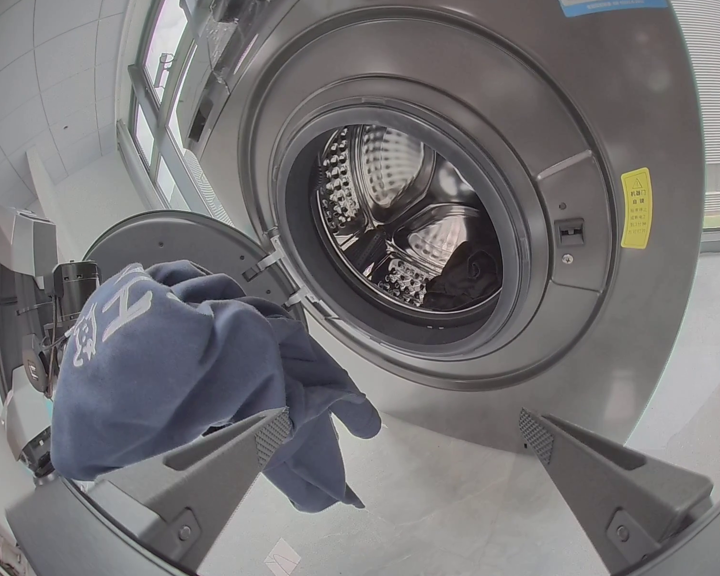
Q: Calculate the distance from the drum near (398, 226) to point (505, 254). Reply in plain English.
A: 16.7 in or so.
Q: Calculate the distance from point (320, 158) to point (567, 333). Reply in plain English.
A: 13.7 in or so.
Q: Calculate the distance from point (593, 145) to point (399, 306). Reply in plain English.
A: 13.7 in or so.
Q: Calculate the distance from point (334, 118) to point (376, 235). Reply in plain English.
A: 15.8 in or so.
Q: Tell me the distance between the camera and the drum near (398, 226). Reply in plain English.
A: The drum near (398, 226) sits about 23.0 in away.
